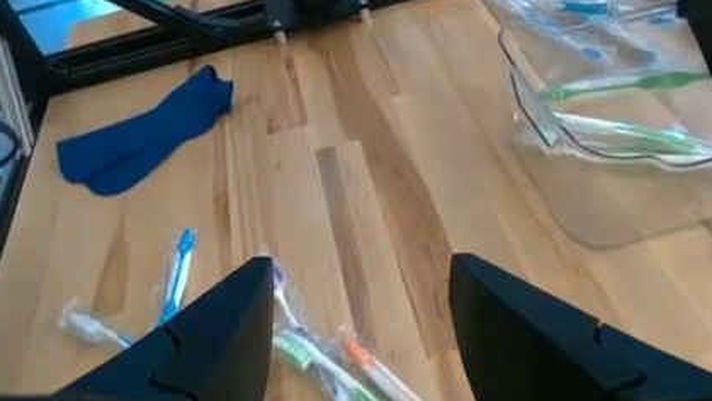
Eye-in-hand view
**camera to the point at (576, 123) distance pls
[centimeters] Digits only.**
49.3

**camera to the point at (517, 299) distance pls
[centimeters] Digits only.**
8.5

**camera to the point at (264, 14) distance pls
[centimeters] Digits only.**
67.1

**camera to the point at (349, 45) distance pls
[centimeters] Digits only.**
64.1

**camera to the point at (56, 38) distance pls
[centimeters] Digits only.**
74.5

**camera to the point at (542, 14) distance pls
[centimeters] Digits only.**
60.3

